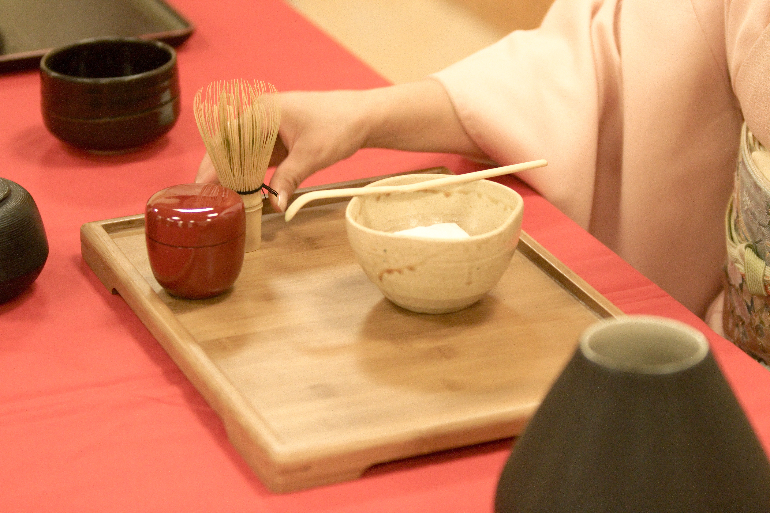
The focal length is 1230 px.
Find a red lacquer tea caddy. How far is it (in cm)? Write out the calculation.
Pixel: (195, 239)
Edges: (194, 184), (197, 297)
Span in the image = sqrt((197 - 194)**2 + (297 - 184)**2) = 113 px
Real span ~ 7.4 cm
Distance = focal length * real span / span in the image = 1230 * 7.4 / 113 = 80.5 cm
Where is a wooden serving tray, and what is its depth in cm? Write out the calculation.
Pixel: (350, 346)
Edges: (108, 288), (558, 369)
Span in the image = sqrt((558 - 108)**2 + (369 - 288)**2) = 457 px
Real span ~ 28.8 cm
Distance = focal length * real span / span in the image = 1230 * 28.8 / 457 = 77.5 cm
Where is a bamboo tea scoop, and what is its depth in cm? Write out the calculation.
Pixel: (412, 187)
Edges: (287, 208), (546, 164)
Span in the image = sqrt((546 - 287)**2 + (208 - 164)**2) = 263 px
Real span ~ 18.0 cm
Distance = focal length * real span / span in the image = 1230 * 18.0 / 263 = 84.2 cm
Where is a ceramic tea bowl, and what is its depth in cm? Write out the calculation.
Pixel: (436, 258)
Edges: (352, 248), (519, 233)
Span in the image = sqrt((519 - 352)**2 + (248 - 233)**2) = 168 px
Real span ~ 10.7 cm
Distance = focal length * real span / span in the image = 1230 * 10.7 / 168 = 78.3 cm
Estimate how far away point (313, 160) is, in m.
0.977
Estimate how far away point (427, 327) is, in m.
0.800
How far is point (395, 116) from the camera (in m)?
1.037
